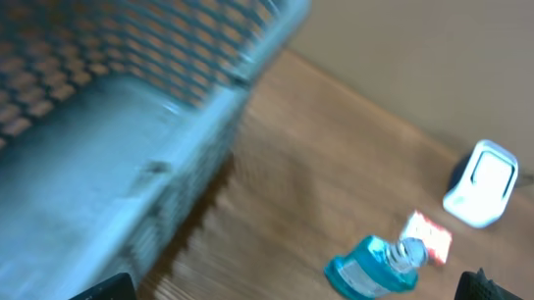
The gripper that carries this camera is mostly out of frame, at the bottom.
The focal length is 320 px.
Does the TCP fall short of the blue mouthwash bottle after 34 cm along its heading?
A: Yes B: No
B

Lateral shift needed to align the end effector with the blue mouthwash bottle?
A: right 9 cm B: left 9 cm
A

